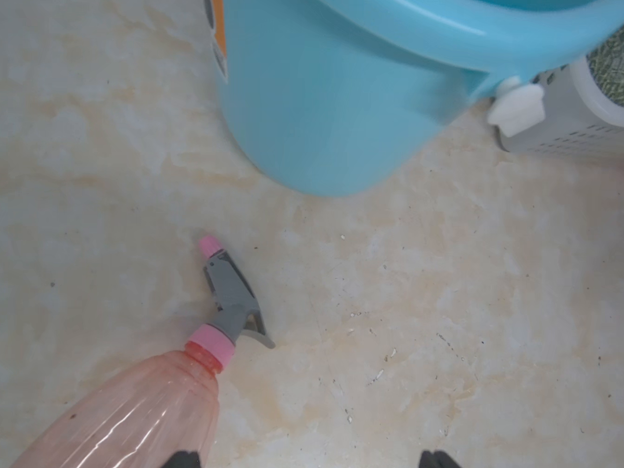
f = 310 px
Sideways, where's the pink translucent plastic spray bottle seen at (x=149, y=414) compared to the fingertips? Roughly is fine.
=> left: 8 cm
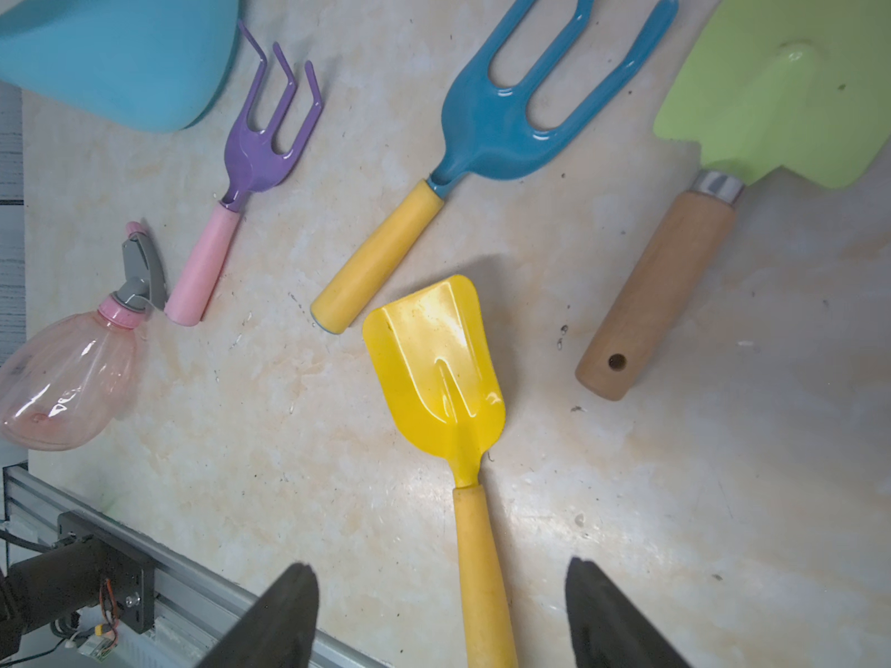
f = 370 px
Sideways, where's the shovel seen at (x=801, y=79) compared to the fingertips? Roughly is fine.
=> right: 12 cm
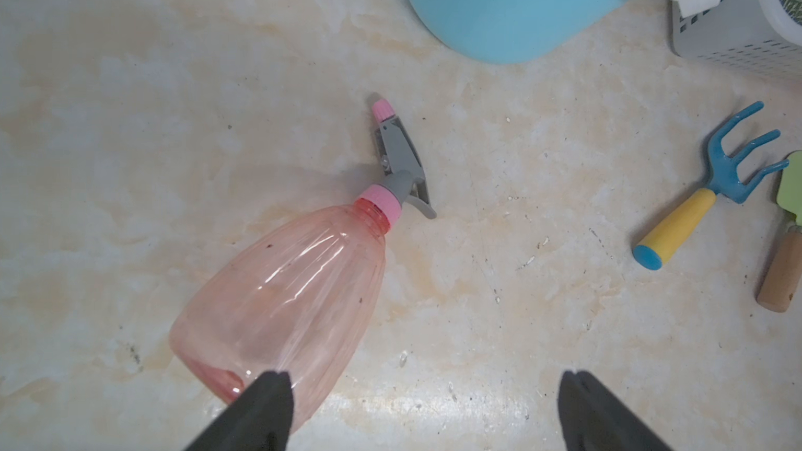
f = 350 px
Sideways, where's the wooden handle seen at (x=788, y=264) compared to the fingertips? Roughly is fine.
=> right: 37 cm
